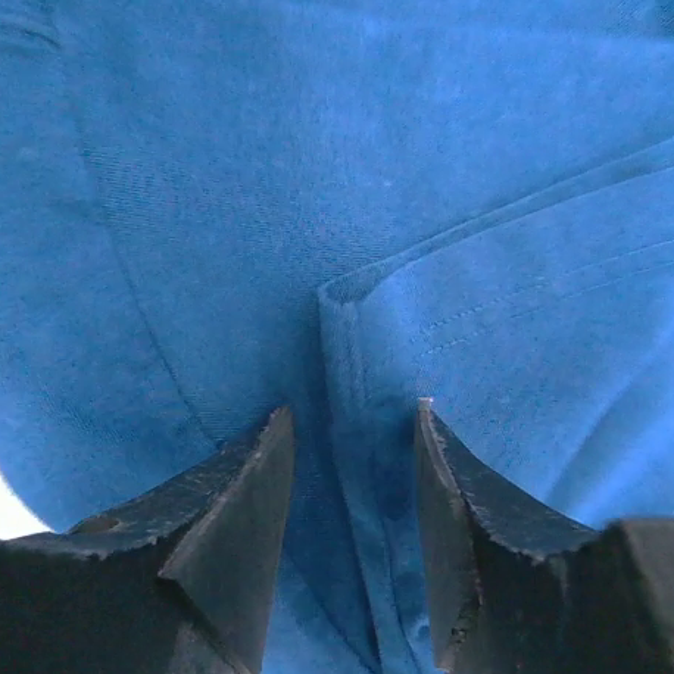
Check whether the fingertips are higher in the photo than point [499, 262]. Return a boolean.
False
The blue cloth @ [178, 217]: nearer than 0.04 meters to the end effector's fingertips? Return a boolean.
False
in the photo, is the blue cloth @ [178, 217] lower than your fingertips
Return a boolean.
False
